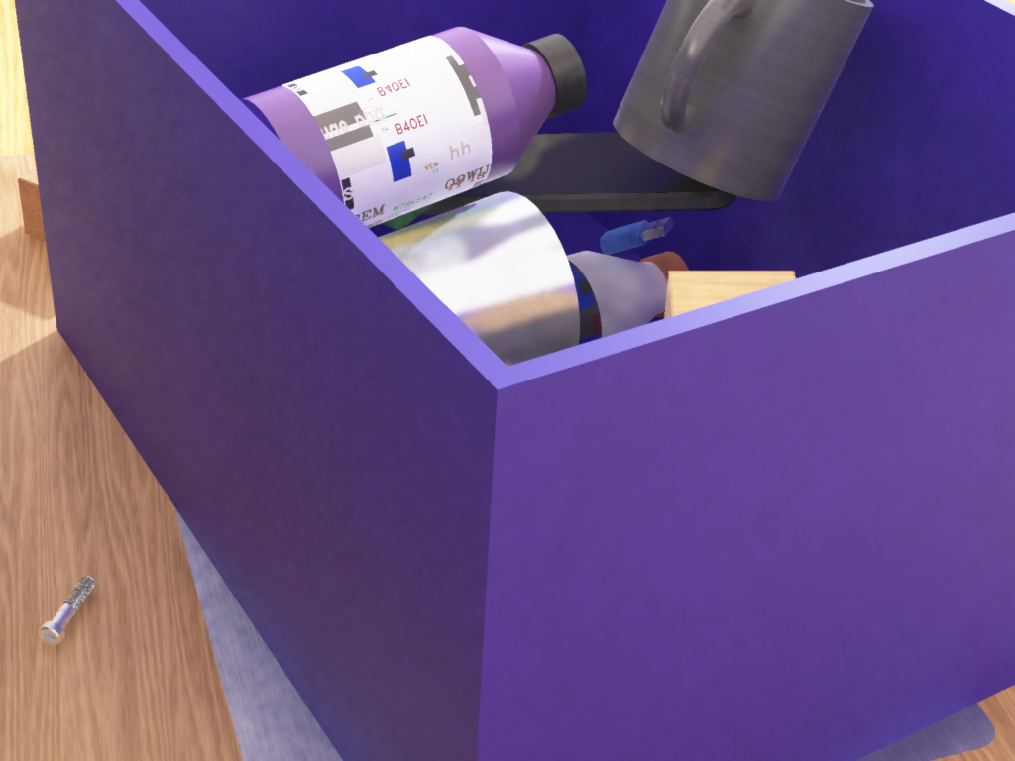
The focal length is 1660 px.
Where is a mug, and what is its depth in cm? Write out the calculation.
Position in the image: (737, 87)
Opposite edges: (655, 27), (820, 109)
Apparent size = sqrt((820 - 655)**2 + (109 - 27)**2) = 184 px
Real size ~ 7.1 cm
Depth = focal length * real size / apparent size = 1660 * 7.1 / 184 = 64.1 cm
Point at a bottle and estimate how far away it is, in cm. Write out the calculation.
Position in the image: (423, 117)
Opposite edges: (398, 46), (450, 196)
Apparent size = sqrt((450 - 398)**2 + (196 - 46)**2) = 159 px
Real size ~ 5.7 cm
Depth = focal length * real size / apparent size = 1660 * 5.7 / 159 = 59.5 cm
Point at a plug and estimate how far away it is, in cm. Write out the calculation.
Position in the image: (633, 235)
Opposite edges: (600, 245), (673, 224)
Apparent size = sqrt((673 - 600)**2 + (245 - 224)**2) = 76 px
Real size ~ 3.6 cm
Depth = focal length * real size / apparent size = 1660 * 3.6 / 76 = 78.6 cm
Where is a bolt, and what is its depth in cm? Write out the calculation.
Position in the image: (65, 612)
Opposite edges: (44, 642), (93, 578)
Apparent size = sqrt((93 - 44)**2 + (642 - 578)**2) = 81 px
Real size ~ 3.2 cm
Depth = focal length * real size / apparent size = 1660 * 3.2 / 81 = 65.6 cm
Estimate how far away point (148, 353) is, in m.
0.674
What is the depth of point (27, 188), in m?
0.857
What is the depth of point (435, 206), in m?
0.697
